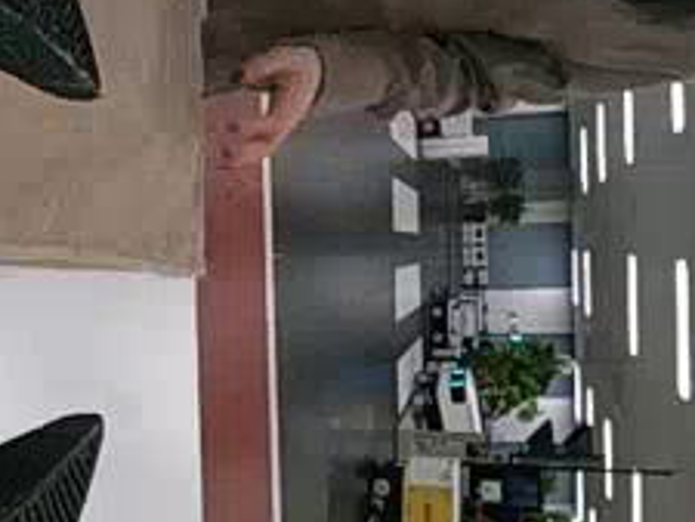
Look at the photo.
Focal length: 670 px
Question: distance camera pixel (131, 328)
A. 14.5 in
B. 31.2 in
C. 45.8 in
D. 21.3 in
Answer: D.

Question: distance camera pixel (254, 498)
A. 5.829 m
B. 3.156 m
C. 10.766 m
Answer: B.

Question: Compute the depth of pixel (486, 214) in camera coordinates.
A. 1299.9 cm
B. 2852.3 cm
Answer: A.

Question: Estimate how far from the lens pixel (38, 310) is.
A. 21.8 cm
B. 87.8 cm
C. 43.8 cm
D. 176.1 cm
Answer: C.

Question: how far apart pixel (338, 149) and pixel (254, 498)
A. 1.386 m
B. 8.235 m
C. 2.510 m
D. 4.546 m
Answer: C.

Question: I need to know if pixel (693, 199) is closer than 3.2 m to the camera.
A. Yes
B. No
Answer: B.

